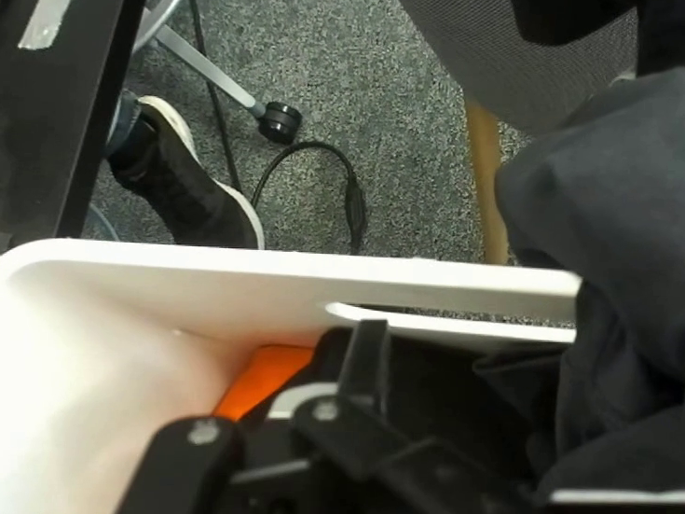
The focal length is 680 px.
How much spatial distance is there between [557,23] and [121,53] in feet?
0.753

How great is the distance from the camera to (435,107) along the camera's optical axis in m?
1.146

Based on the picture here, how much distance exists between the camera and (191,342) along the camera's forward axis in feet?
0.956

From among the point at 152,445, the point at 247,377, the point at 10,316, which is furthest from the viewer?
the point at 247,377

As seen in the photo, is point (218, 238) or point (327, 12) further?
point (327, 12)

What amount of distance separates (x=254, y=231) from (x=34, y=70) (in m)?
0.718

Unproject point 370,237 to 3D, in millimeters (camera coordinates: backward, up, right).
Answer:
(-1115, 32, 47)

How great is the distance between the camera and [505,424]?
0.230 meters

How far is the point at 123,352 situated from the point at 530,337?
0.475 feet

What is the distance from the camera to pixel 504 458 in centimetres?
23.0

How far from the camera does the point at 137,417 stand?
26.9cm

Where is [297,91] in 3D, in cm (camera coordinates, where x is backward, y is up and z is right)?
(-124.5, 29.5, -7.7)

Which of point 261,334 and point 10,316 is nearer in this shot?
point 10,316

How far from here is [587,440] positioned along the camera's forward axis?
155 mm

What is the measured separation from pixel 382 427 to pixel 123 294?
147mm

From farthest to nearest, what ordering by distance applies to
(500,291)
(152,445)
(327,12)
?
(327,12) > (500,291) > (152,445)

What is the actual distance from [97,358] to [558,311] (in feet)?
0.528

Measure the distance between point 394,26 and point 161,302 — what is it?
3.567 feet

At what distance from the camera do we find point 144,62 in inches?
53.09

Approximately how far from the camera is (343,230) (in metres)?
1.127

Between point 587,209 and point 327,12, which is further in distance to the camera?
point 327,12

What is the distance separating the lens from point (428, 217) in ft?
3.584

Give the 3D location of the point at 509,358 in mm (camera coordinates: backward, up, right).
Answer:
(-223, -34, 56)
